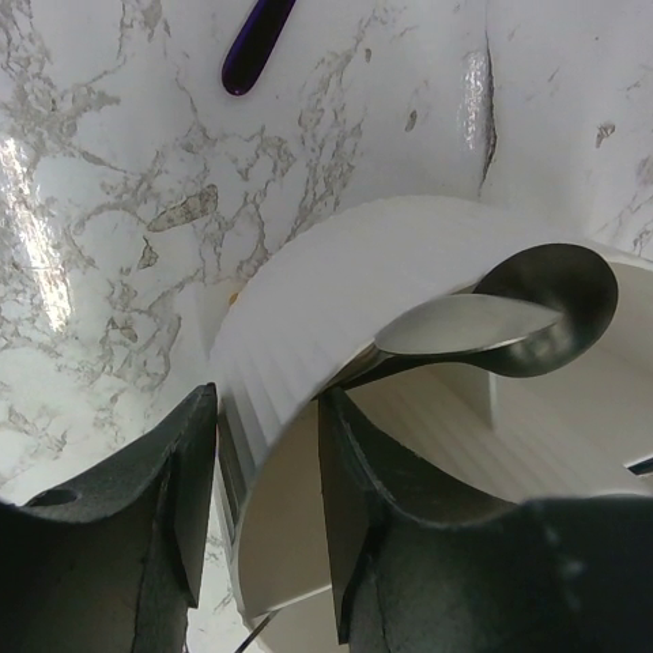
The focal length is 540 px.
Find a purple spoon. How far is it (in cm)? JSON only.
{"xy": [246, 57], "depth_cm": 16.6}
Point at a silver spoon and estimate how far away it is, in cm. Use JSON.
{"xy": [561, 278], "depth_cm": 11.1}
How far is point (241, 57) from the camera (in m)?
0.166
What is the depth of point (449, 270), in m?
0.117
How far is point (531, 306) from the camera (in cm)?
11.5
